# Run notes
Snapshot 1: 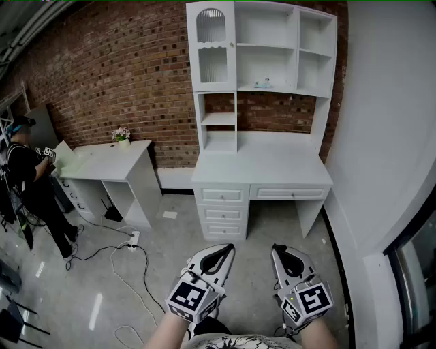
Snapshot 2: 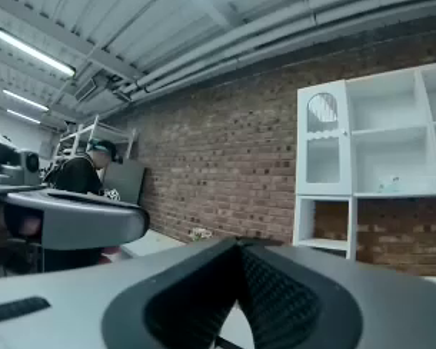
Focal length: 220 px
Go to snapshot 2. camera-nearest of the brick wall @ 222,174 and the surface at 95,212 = The surface at 95,212.
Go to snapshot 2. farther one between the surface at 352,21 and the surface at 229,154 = The surface at 229,154.
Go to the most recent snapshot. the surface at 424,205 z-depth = 0.92 m.
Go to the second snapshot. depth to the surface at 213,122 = 2.15 m.
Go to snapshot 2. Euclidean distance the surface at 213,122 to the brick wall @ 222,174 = 0.57 m.
